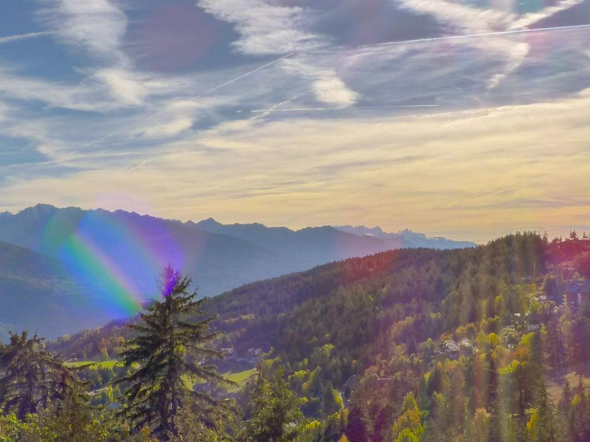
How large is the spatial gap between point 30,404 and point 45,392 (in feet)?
4.62

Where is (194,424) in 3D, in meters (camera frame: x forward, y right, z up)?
(32.86, -5.09, -10.28)

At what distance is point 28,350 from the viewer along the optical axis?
44340 millimetres

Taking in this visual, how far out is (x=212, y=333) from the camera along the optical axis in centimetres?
3898

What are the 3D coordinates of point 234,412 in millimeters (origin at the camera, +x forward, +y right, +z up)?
(37412, -3549, -10912)

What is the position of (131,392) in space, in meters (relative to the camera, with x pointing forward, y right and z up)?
(36.72, -9.25, -9.81)

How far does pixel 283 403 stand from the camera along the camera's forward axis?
2991cm

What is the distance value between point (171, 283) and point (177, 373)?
5493 millimetres

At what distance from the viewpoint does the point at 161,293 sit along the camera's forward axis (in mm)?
38448

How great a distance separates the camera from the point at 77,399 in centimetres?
3345

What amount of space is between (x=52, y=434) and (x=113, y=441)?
10.2 ft

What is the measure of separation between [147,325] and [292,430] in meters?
10.9

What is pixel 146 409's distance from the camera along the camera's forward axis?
3670cm

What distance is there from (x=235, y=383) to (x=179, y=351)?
12.3 feet

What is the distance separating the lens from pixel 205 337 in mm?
38089

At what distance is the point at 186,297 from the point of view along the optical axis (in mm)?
37500

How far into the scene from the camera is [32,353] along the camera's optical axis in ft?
145
